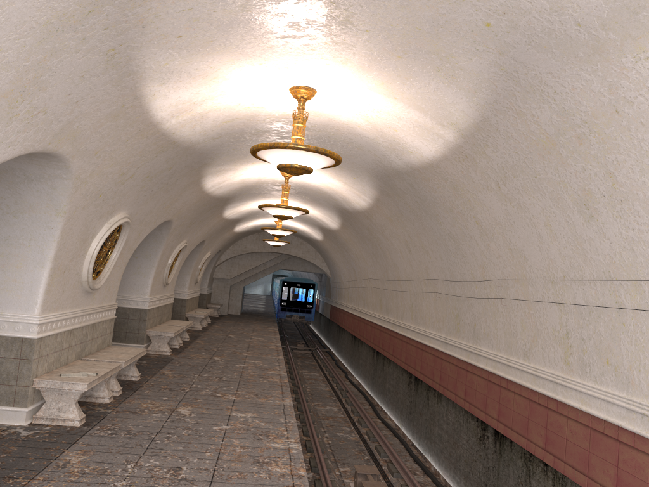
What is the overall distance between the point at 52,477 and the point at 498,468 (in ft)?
16.9

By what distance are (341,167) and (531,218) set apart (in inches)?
174

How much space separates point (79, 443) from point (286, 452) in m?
2.18

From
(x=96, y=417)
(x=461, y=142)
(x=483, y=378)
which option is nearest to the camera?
(x=461, y=142)

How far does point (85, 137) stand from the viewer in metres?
5.32

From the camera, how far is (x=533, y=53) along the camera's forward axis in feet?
12.7

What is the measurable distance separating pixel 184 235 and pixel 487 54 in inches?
414

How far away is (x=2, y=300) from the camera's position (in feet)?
21.0

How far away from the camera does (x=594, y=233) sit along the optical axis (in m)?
4.74

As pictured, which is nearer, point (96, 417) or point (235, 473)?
point (235, 473)

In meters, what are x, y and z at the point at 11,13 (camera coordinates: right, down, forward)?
(-1.81, -1.33, 3.25)

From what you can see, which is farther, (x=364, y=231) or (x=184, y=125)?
(x=364, y=231)

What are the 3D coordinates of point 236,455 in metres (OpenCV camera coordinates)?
(-0.94, 2.26, 5.99)

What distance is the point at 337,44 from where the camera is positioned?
4925mm

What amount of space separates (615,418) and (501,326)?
2447 mm

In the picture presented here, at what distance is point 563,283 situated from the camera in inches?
217

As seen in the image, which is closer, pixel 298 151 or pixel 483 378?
pixel 298 151

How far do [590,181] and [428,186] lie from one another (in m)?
3.27

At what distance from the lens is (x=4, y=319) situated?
20.9ft

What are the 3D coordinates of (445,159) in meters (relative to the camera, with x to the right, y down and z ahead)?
(1.40, -0.97, 6.50)

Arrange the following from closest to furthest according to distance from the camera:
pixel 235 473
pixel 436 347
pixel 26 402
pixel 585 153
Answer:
pixel 585 153 → pixel 235 473 → pixel 26 402 → pixel 436 347

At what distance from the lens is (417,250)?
33.3 ft

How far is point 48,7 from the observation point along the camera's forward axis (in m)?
3.41
